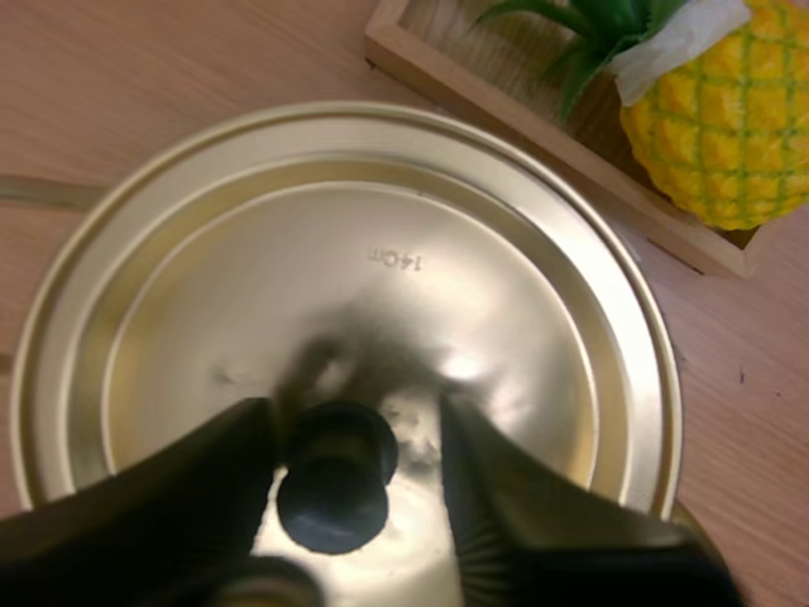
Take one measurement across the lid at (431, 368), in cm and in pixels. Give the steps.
Physical size ≈ 17.1 cm
Opposite edges: (60, 257), (679, 442)
Size in pixels = √((679 − 60)² + (442 − 257)²) = 646 px
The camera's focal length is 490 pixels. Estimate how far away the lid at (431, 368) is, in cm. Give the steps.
Distance = focal length × physical size ÷ size in pixels = 490 × 17.1 ÷ 646 = 13.0 cm
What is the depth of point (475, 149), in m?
0.124
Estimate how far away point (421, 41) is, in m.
0.160
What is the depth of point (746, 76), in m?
0.129
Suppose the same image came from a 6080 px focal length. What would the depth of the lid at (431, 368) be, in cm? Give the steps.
Distance = focal length × physical size ÷ size in pixels = 6080 × 17.1 ÷ 646 = 160.9 cm
